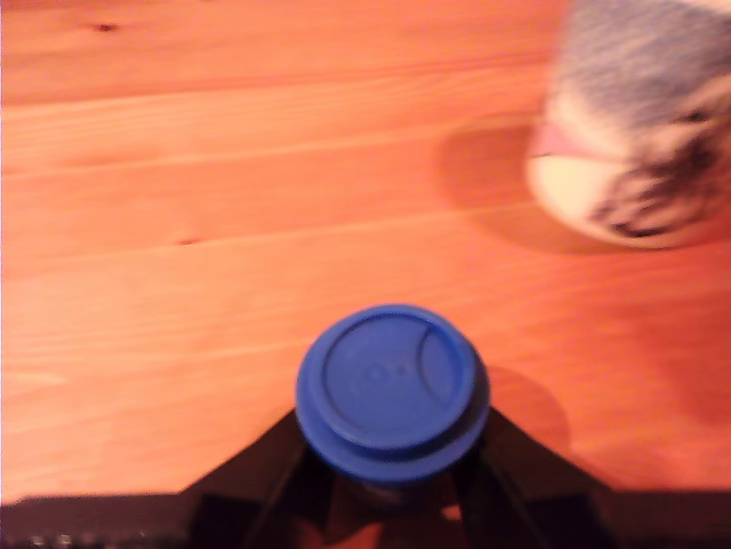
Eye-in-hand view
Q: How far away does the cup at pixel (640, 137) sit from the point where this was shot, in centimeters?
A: Maybe 14.8cm.
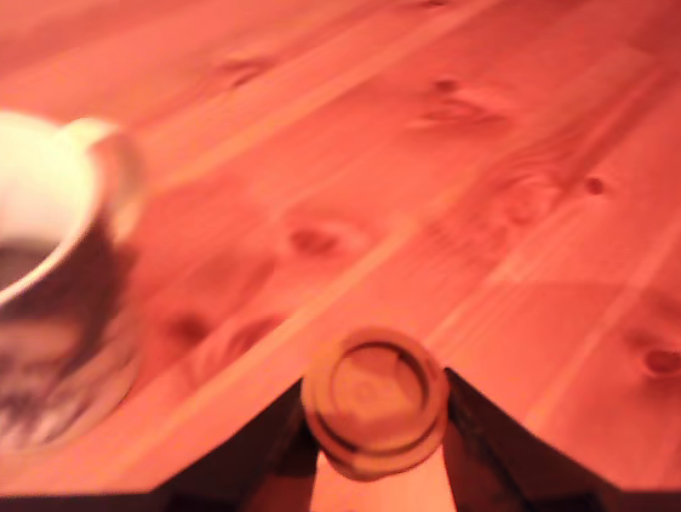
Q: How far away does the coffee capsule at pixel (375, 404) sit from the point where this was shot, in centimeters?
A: Maybe 10.7cm.
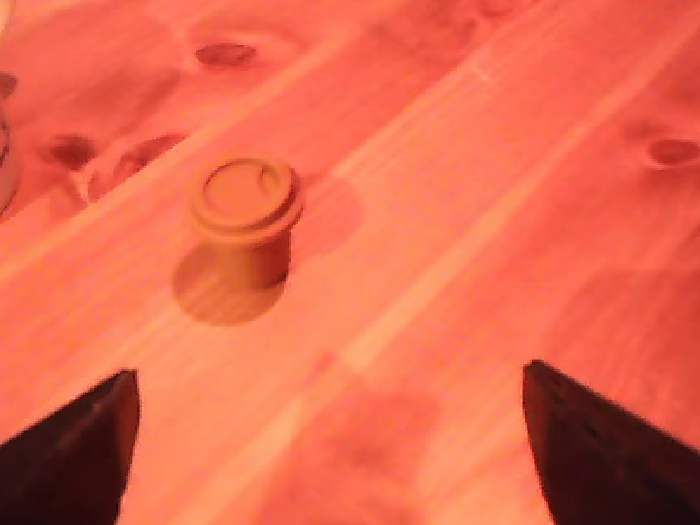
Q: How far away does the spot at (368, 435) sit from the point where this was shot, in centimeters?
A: Maybe 18.8cm.
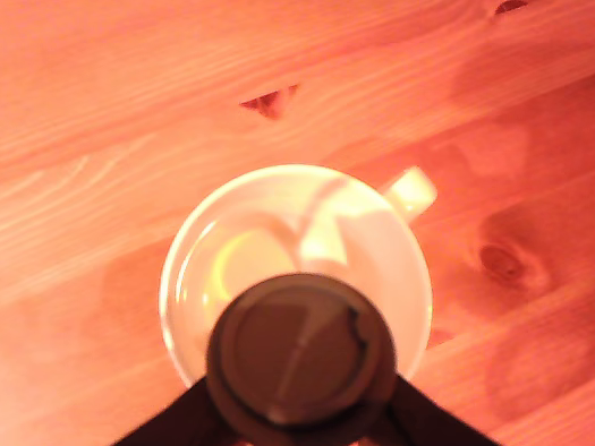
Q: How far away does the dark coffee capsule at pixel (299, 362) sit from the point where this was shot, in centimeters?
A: Maybe 9.3cm.
